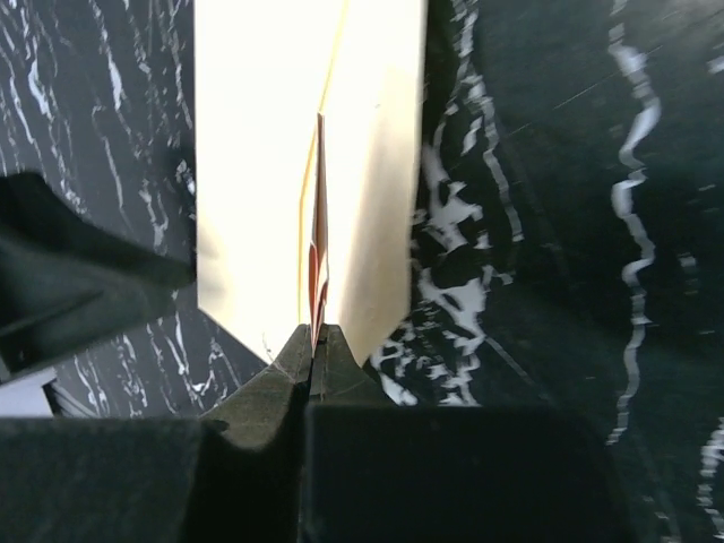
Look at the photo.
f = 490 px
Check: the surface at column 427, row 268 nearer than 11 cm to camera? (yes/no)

No.

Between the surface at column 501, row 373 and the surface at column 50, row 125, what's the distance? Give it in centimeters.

Just about 38.4 cm.

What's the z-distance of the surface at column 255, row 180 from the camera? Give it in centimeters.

That's 24.0 cm.

